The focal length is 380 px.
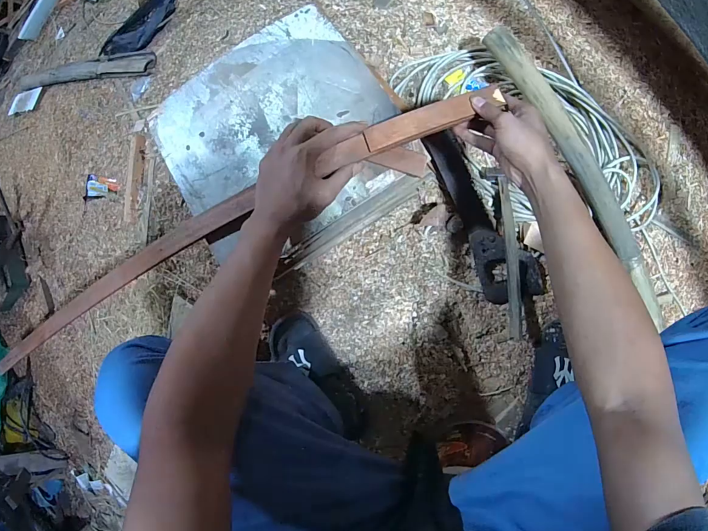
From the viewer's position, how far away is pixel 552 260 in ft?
1.077

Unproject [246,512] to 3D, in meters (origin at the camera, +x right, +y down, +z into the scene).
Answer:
(-0.114, 0.252, 0.314)

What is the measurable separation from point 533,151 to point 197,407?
1.294 ft

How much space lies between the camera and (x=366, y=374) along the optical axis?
27.36 inches

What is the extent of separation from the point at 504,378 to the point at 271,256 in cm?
48.0

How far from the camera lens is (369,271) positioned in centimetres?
66.1

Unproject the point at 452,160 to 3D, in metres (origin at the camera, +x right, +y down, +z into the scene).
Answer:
(0.158, -0.172, 0.575)

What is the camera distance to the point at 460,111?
413 millimetres

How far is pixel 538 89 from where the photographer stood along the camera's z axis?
19.00 inches

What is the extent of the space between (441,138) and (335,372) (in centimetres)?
45.5

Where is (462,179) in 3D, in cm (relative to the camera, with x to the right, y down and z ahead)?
(17.5, -14.2, 58.1)

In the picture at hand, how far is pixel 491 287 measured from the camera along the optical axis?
595 mm

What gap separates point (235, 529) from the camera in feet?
1.006

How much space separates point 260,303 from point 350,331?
36.5 cm

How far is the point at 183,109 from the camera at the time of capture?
48.3 cm

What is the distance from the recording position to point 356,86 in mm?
460
